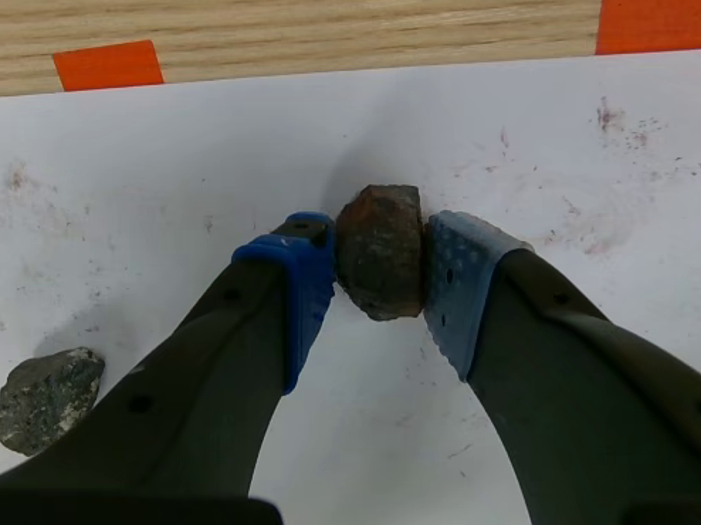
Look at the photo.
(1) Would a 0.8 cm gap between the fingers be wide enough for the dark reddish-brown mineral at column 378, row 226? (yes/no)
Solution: no
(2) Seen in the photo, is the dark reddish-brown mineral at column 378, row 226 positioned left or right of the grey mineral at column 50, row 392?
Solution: right
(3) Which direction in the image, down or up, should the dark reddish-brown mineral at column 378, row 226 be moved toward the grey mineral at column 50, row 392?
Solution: down
